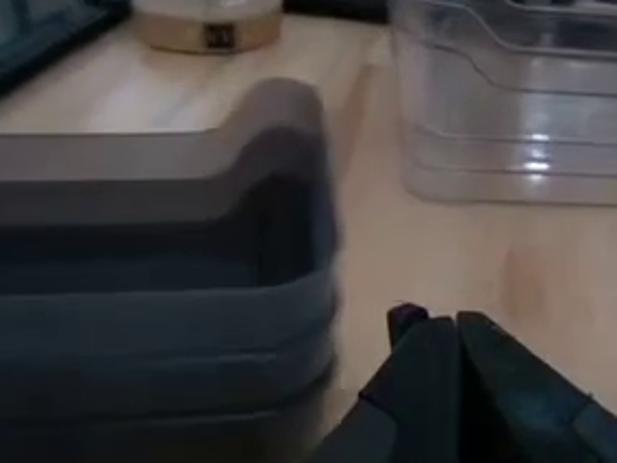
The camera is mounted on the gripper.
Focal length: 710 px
How far into the scene is the surface at 457,16, counting from the camera?
Answer: The camera is separated from the surface at 457,16 by 0.39 meters.
Which is closer to where the photo was taken from, the surface at 600,435 or the surface at 605,29?
Answer: Of the surface at 600,435 and the surface at 605,29, the one in front from the camera's view is the surface at 600,435.
For this image, determine the depth of the surface at 185,31.
Answer: From the lens, the surface at 185,31 is about 0.66 meters away.
How far into the scene is the surface at 276,242, counting from the camera?
Answer: The camera sees the surface at 276,242 at a depth of 0.32 meters.
